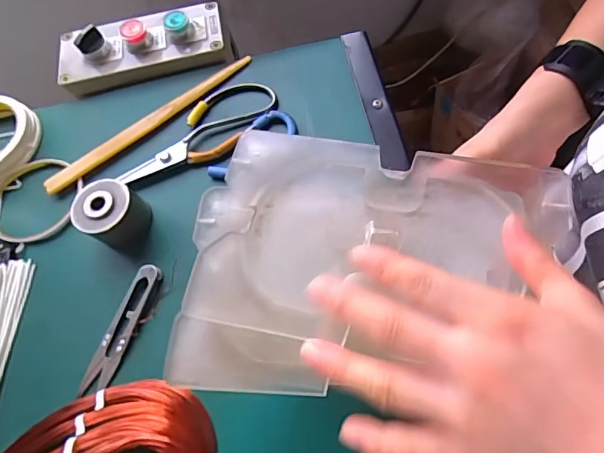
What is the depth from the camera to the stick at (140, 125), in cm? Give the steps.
Opposite edges: (45, 190), (251, 58)
True span parallel to the image plane ≈ 24.2 cm
Apparent span = √((251 − 45)² + (190 − 58)²) = 245 px
Focal length ≈ 440 px
Distance = focal length × true span / apparent span = 440 × 24.2 / 245 = 43.5 cm
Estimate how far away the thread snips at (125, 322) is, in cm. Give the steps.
Opposite edges: (153, 264), (86, 394)
True span parallel to the image plane ≈ 11.5 cm
Apparent span = √((153 − 86)² + (394 − 264)²) = 146 px
Distance = focal length × true span / apparent span = 440 × 11.5 / 146 = 34.7 cm
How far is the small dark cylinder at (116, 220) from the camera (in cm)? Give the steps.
Opposite edges: (76, 194), (149, 231)
True span parallel to the image plane ≈ 7.0 cm
Apparent span = √((149 − 76)² + (231 − 194)²) = 82 px
Distance = focal length × true span / apparent span = 440 × 7.0 / 82 = 37.6 cm
